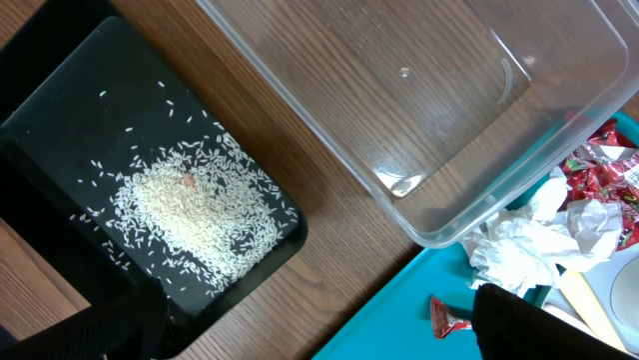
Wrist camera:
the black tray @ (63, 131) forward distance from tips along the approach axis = 21 cm
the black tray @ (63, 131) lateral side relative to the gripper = Left
